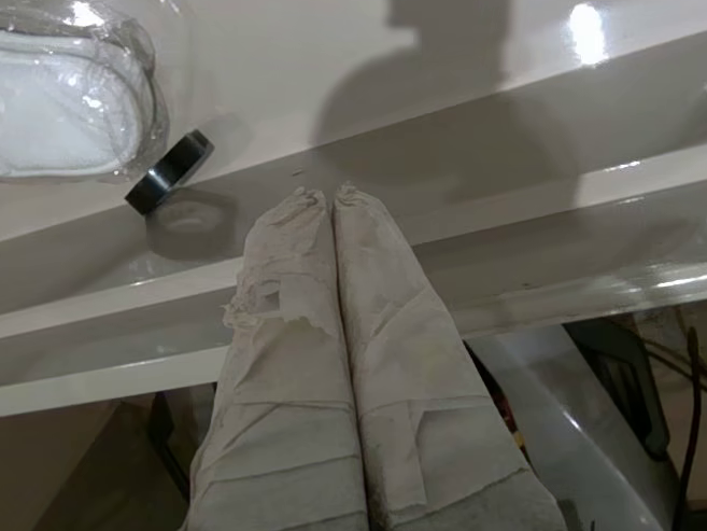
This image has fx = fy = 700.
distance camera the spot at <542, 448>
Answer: approximately 74.2 cm
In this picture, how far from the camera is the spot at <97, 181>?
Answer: approximately 46.7 cm
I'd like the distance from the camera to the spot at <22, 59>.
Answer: approximately 40.9 cm
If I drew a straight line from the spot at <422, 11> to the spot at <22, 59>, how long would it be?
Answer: approximately 24.4 cm
